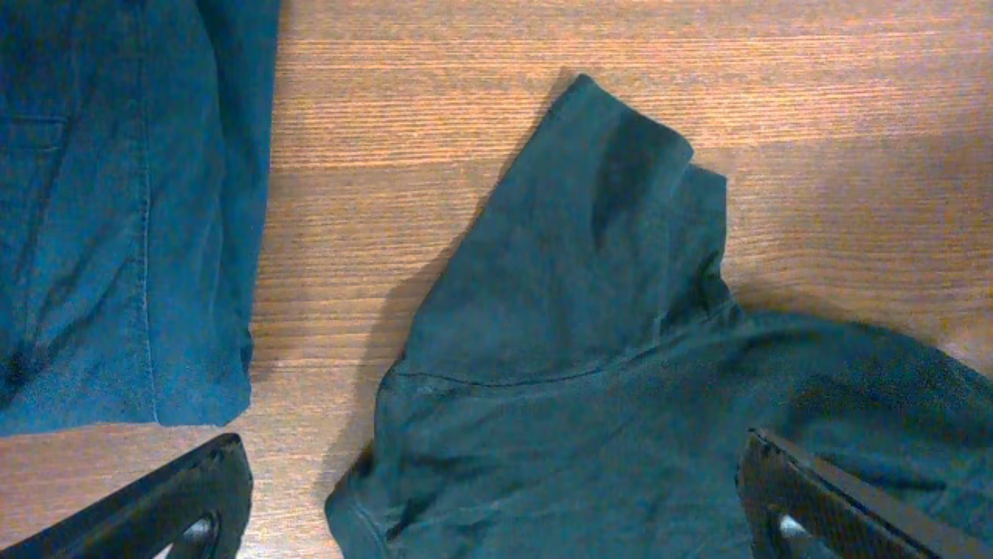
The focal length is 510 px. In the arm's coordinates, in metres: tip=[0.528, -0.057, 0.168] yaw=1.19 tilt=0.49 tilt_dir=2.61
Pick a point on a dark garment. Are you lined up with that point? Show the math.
Dark garment: pixel (584, 381)
Where the gripper would land: (468, 352)
Gap right in the picture ≈ 0.063 m
Gap up in the picture ≈ -0.015 m
Picture right, in the arm's axes = (cos(yaw), sin(yaw)) = (cos(1.19), sin(1.19)) = (0.372, 0.928)
Picture up, in the arm's axes = (-sin(yaw), cos(yaw)) = (-0.928, 0.372)
Move = gap right * picture right + gap up * picture up = 0.063 * (0.372, 0.928) + (-0.015) * (-0.928, 0.372) = (0.037, 0.053) m
Target = tip + move = (0.528, -0.057) + (0.037, 0.053) = (0.565, -0.004) m
Distance to move = sqrt(0.037^2 + 0.053^2) = 0.065 m
Lined up (within 0.02 m)? 0.065 >= 0.02, so no
